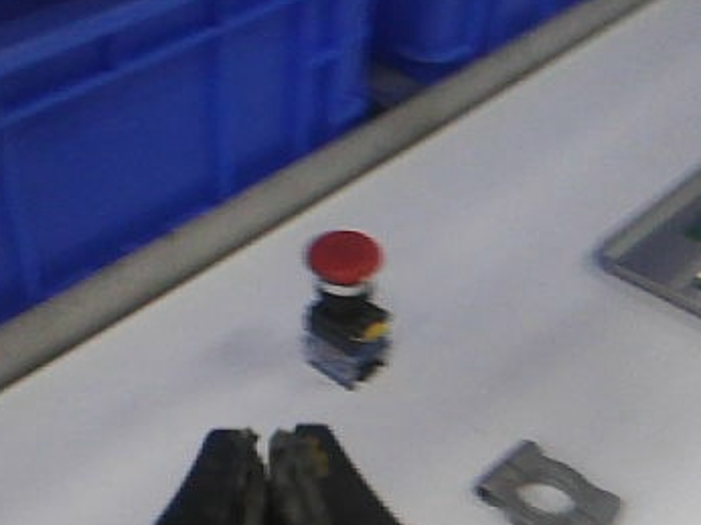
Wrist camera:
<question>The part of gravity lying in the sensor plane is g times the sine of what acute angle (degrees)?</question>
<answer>52 degrees</answer>
